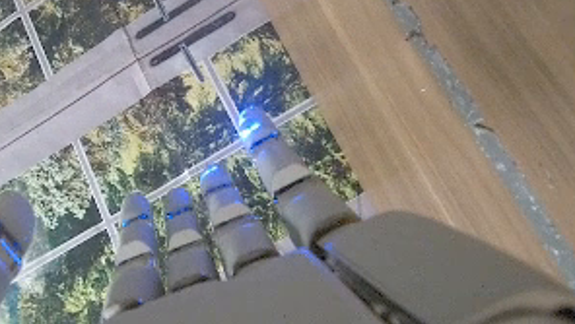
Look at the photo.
(1) Is the surface at (22, 90) in excess of 300 mm from the lens? (yes/no)
Solution: yes
(2) How far back from the lens is the surface at (100, 61)?
Solution: about 562 mm
(3) What distance separates the surface at (214, 97) from the camera?
Solution: about 553 mm
